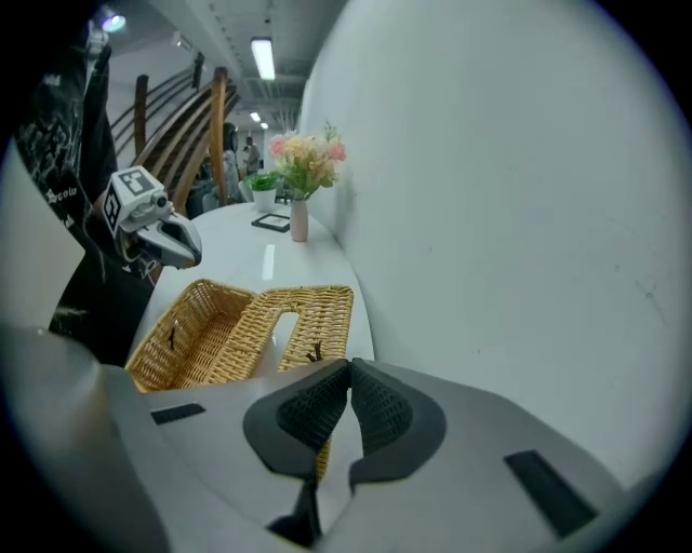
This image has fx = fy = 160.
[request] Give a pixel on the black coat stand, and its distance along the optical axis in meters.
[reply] not in frame
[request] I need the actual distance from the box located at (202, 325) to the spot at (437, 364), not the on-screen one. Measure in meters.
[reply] approx. 0.378 metres
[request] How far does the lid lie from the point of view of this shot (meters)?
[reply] approx. 0.171 metres
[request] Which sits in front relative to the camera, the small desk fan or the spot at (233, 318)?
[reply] small desk fan not found
